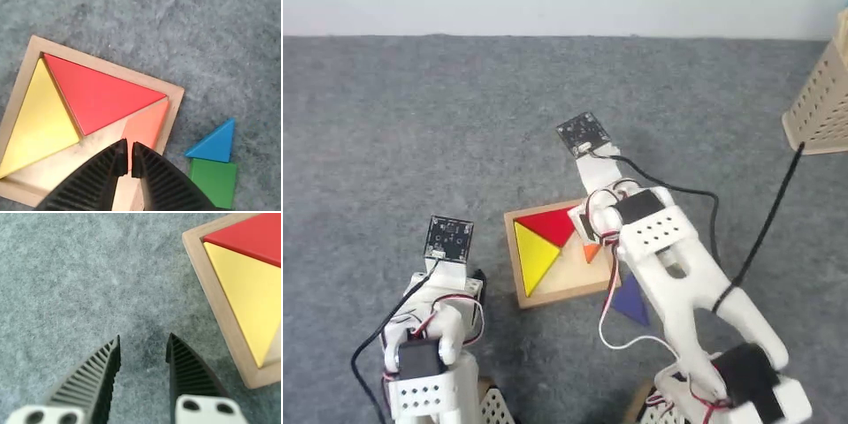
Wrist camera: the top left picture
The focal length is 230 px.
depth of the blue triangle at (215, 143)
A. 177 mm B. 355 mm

A

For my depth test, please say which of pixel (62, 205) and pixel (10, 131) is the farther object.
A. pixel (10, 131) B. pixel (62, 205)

A

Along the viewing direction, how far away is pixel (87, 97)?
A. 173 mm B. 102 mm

A

